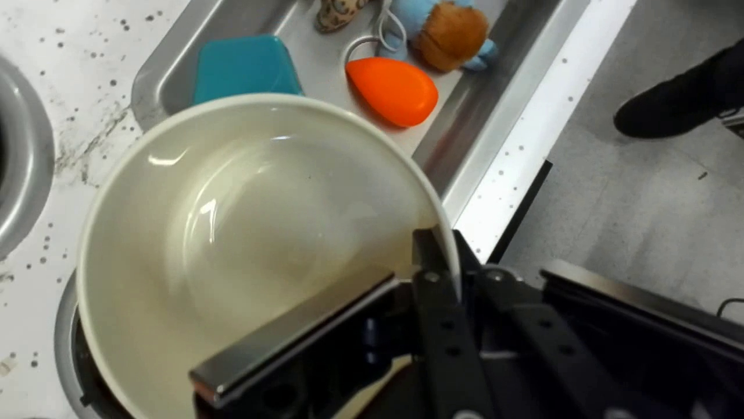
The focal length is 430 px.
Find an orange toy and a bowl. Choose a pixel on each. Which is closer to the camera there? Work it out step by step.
Orange toy: at (396, 88), depth ≈ 29.0 cm
Bowl: at (264, 196), depth ≈ 17.2 cm
Compare the depths: 17.2 < 29.0
Answer: bowl
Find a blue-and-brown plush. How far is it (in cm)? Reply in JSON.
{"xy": [445, 25], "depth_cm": 28.0}
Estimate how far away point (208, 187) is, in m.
0.167
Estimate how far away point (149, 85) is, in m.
0.228
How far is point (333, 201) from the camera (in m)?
0.172
